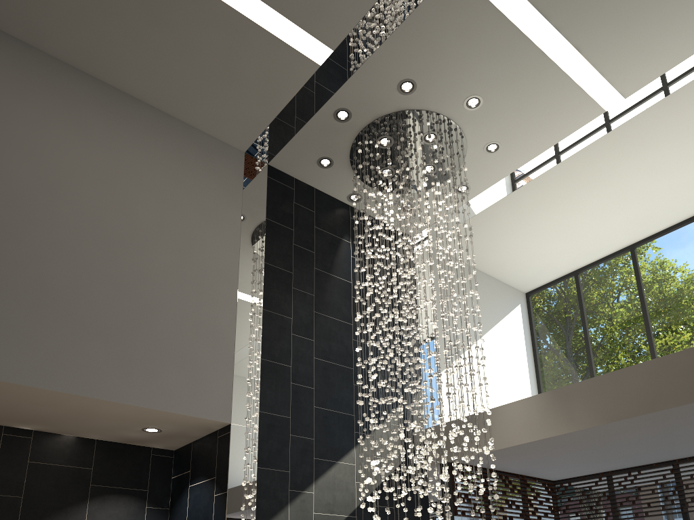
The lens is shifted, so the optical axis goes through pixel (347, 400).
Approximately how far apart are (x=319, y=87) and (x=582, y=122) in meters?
2.79

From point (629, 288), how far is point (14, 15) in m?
7.73

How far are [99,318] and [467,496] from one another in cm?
462

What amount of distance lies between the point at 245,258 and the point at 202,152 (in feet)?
3.94

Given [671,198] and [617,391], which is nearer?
[617,391]

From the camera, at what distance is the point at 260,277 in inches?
243

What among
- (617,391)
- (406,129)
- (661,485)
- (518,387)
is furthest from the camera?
(518,387)

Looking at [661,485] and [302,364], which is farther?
[661,485]

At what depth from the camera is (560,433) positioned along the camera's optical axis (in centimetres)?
605

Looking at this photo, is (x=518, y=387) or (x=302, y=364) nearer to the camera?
(x=302, y=364)

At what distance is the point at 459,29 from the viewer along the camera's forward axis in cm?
512

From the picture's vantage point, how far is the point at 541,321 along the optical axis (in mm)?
9296

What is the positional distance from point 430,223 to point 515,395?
2.81 metres

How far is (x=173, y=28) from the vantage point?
16.6ft

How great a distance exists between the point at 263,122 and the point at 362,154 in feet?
3.78

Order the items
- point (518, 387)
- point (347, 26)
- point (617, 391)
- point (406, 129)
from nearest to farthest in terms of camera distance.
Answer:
point (347, 26)
point (617, 391)
point (406, 129)
point (518, 387)

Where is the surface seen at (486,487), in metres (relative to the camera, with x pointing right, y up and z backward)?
(1.81, -1.13, -7.56)

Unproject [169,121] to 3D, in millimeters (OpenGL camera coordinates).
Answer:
(-1808, 2835, -5938)

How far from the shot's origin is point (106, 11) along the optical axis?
4908 mm

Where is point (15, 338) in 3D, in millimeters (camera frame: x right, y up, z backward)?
(-2544, 476, -4482)

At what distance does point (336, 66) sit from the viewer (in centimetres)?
545

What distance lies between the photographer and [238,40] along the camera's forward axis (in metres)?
5.18

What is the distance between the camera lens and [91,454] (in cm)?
587
